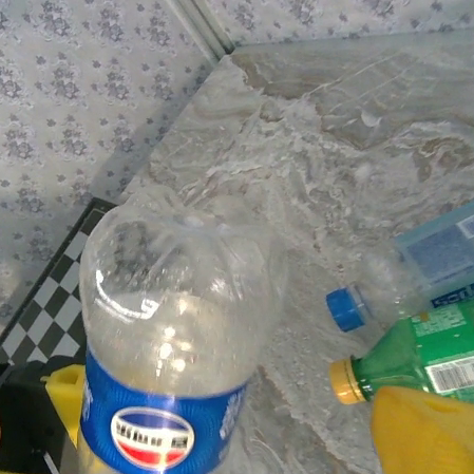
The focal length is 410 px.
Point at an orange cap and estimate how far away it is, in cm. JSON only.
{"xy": [342, 379], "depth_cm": 28.1}
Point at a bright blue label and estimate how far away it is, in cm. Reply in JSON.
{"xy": [159, 438], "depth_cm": 12.6}
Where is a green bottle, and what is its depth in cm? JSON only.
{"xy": [455, 351], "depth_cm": 23.6}
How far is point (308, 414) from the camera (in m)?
0.33
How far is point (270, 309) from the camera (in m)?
0.12
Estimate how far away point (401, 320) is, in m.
0.27
